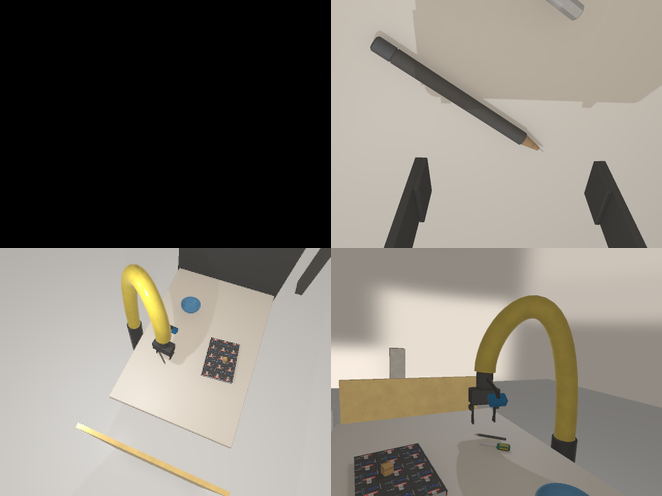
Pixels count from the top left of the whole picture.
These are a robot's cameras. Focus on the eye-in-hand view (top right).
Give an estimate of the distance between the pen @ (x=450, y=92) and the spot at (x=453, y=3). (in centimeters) 4.7 centimeters.
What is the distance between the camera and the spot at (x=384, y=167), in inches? 8.0 inches.
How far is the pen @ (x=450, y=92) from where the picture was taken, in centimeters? 16.2 centimeters.
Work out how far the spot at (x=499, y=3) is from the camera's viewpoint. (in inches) 5.7 inches.
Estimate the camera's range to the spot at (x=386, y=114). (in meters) 0.180 meters.
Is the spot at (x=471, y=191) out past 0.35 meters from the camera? No.
